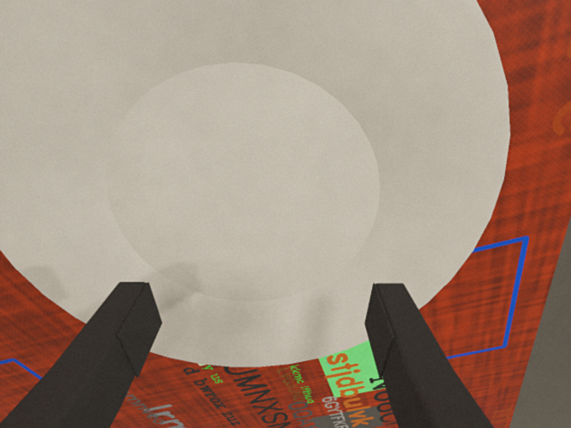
(1) How far back from the lens is the plate at [247, 160] in cm? Leave out the unit.
Solution: 11.8
(2) Which has the larger distance to the camera, the spot at [341, 247] or the spot at [194, 37]?
Solution: spot at [341, 247]
(3) quick check: the spot at [254, 325] or the spot at [195, 207] closer to cam?
Solution: spot at [195, 207]
(4) How far off is the spot at [381, 96] from whoever took this picture in cm? Leave out the unit.
Solution: 10.2
